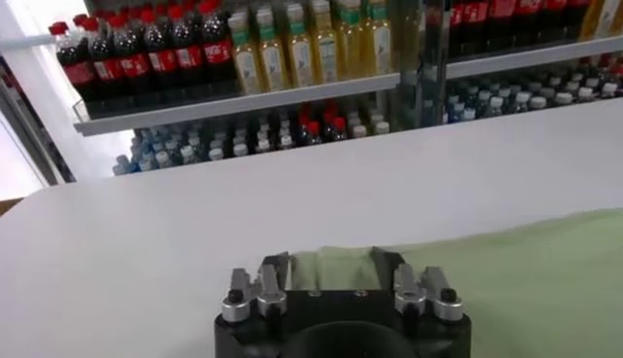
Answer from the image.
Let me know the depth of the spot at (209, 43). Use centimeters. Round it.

Maybe 80cm.

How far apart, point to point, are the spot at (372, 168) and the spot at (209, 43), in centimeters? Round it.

66cm

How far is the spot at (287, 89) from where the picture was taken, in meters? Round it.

Its depth is about 0.88m.

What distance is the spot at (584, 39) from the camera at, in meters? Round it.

Close to 0.89m.

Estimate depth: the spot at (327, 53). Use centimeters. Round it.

Roughly 84cm from the viewpoint.

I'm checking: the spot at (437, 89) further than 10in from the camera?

Yes.

